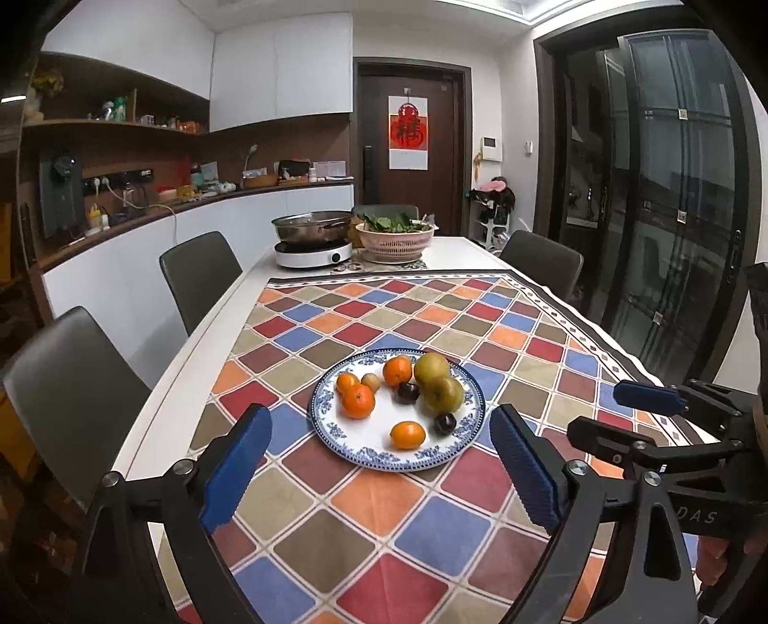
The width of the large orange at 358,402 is 3.8cm.
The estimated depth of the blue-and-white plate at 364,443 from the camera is 30.5cm.
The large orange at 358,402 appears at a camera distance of 33.1cm.
